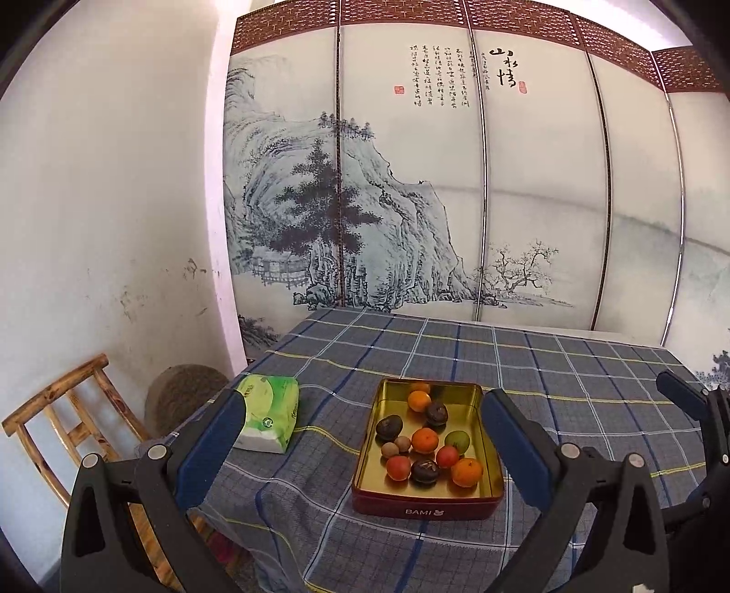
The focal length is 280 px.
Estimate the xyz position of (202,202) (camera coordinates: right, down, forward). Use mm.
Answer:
(-662, -442, 958)

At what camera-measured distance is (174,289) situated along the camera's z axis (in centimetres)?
89.0

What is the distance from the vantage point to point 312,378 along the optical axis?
1.811ft

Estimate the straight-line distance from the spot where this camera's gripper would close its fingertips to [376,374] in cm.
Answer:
45.2

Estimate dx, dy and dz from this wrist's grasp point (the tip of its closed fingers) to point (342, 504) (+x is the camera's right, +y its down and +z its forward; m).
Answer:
(-0.025, 0.203, 0.153)

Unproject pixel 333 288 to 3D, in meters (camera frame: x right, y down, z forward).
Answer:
(-0.111, -0.082, 1.028)

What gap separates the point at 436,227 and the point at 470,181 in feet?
0.662

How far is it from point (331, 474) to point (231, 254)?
995 millimetres

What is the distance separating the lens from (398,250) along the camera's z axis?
0.938 m

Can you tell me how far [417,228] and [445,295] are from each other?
25.3 centimetres

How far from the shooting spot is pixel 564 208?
73.7cm

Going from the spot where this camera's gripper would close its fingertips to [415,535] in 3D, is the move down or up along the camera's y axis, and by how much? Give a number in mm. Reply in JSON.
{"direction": "down", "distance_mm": 219}

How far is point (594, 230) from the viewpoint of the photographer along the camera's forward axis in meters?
0.716

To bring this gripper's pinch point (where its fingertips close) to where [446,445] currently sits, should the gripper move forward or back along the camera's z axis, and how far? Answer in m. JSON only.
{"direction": "forward", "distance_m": 0.204}

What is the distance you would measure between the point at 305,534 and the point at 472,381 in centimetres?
43.0

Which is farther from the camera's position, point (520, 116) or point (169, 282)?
point (169, 282)

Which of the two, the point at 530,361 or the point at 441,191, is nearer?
the point at 530,361

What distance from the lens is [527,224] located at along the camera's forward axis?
80.4cm

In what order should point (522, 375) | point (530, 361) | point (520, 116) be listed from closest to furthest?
point (522, 375)
point (530, 361)
point (520, 116)

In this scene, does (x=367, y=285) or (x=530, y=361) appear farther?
(x=367, y=285)

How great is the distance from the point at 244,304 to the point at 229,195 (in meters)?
0.468

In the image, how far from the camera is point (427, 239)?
0.908 metres

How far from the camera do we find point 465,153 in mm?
782

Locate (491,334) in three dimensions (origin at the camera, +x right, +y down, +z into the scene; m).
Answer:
(0.366, 0.069, 0.745)

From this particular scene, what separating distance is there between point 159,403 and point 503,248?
1286mm

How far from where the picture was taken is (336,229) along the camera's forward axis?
0.947 metres

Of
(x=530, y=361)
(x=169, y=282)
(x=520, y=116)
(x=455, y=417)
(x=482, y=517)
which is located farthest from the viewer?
(x=169, y=282)
